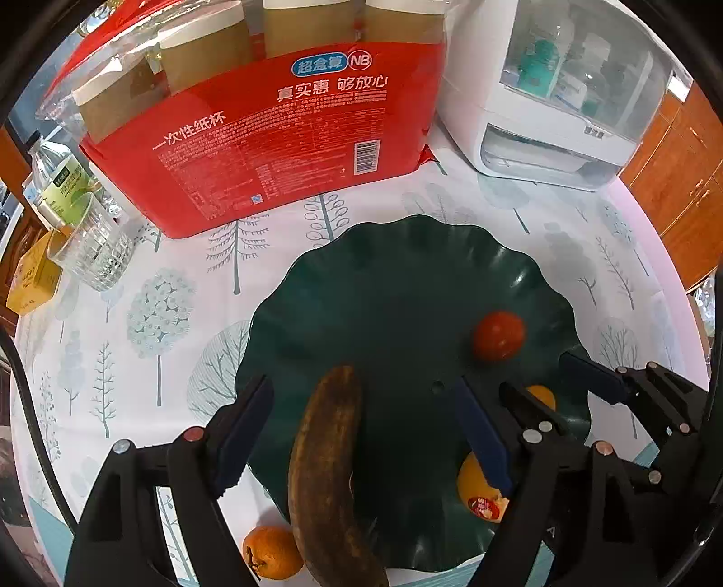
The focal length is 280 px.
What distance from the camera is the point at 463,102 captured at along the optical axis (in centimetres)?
20.5

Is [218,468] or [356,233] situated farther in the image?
[356,233]

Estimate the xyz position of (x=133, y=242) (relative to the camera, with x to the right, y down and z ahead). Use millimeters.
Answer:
(-264, -74, 239)

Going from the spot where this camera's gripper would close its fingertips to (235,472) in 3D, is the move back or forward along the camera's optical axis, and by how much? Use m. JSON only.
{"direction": "back", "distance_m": 0.058}

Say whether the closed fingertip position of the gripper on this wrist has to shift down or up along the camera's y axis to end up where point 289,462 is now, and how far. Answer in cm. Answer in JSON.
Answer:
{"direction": "down", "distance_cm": 5.7}

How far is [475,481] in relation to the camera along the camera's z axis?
115mm

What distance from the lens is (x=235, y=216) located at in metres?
0.23

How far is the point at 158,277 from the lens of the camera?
0.22 m

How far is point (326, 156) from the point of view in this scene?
201 mm

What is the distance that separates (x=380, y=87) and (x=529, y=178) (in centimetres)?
21.5

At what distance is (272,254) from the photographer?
8.74 inches

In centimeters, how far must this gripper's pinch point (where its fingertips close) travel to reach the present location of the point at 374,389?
4.6

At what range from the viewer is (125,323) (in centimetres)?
19.9

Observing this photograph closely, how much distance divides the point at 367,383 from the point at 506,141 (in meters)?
0.26

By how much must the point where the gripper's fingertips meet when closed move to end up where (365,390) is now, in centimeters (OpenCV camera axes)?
(0.4, 1.9, 4.1)

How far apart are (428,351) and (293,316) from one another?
0.09 meters

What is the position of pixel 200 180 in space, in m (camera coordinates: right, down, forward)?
(-0.122, -0.096, 0.173)

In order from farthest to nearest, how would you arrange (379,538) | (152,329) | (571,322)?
1. (152,329)
2. (571,322)
3. (379,538)

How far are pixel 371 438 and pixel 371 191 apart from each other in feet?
0.69

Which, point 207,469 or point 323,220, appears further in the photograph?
point 323,220

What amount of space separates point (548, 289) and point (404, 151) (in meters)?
0.17

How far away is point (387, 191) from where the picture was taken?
24.9 cm

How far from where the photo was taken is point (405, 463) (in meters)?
0.15

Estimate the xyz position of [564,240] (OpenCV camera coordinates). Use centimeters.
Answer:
(21.4, -6.8, 22.6)

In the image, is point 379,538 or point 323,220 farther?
point 323,220

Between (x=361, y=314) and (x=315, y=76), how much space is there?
164mm

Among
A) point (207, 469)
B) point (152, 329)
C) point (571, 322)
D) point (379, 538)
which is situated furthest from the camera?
point (152, 329)
